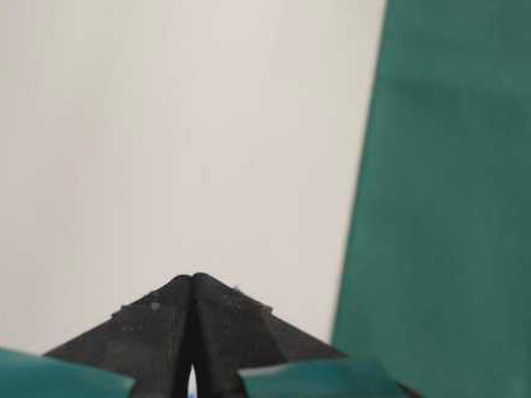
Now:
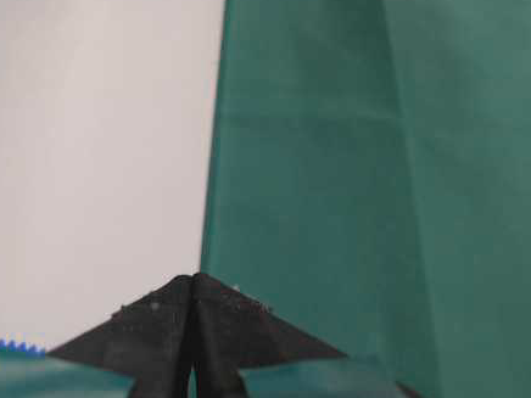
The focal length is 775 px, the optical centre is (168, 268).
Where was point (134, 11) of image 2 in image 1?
out of view
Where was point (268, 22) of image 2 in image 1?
out of view
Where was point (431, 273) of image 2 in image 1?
out of view
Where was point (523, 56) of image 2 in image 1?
out of view
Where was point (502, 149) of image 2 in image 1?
out of view
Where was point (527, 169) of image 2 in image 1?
out of view
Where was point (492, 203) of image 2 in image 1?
out of view
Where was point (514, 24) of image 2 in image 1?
out of view
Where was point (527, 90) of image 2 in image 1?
out of view
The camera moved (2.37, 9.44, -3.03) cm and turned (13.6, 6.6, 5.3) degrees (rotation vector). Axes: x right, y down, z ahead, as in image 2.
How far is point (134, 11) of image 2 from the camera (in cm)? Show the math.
In image 1: out of view, so can't triangulate
Depth ~ 52.7 cm
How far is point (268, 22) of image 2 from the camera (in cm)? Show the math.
In image 1: out of view, so can't triangulate
Depth ~ 52.4 cm
